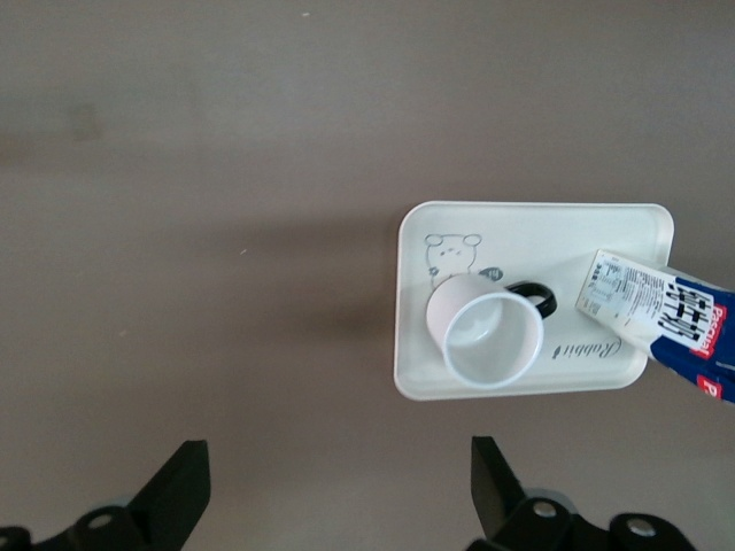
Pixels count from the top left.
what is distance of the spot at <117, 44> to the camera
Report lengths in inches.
The depth is 14.7 inches.
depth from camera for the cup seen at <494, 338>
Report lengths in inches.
Around 19.3 inches.
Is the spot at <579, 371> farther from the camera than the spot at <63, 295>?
Yes
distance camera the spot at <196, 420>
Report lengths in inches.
The spot at <196, 420> sits about 18.7 inches away.
